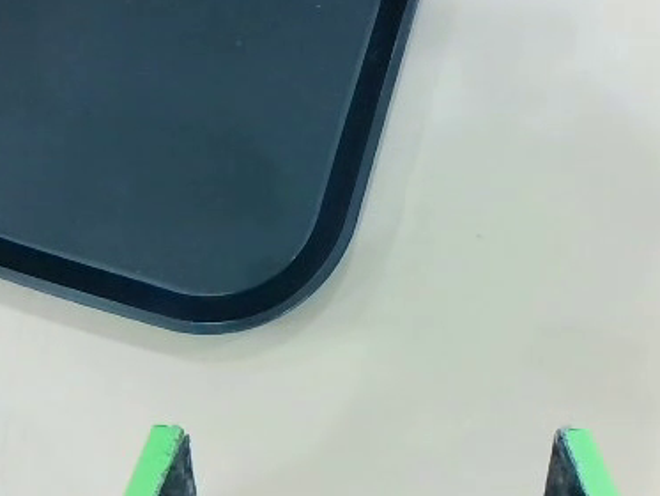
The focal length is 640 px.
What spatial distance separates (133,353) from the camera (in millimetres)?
253

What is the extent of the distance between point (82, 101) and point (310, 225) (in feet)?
0.359

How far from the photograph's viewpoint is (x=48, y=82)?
246 mm

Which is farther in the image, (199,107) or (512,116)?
(512,116)

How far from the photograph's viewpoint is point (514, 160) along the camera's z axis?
0.281m

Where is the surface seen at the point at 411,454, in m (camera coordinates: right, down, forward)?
(0.035, 0.091, 0.271)

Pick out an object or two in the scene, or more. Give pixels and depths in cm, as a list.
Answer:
- tray (22, 55): 24.4 cm

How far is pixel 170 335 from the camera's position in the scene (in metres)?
0.255

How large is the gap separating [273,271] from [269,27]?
104 mm

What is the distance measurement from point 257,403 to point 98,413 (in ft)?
0.223

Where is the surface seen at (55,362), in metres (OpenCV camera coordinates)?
(-0.115, 0.047, 0.247)

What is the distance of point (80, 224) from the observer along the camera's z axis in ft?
0.811

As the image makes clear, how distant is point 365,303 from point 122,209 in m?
0.108

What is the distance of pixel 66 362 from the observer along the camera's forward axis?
0.814ft

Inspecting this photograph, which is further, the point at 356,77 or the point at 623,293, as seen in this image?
the point at 623,293

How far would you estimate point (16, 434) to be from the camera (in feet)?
0.799

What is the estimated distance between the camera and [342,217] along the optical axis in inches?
9.97

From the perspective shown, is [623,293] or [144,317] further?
[623,293]
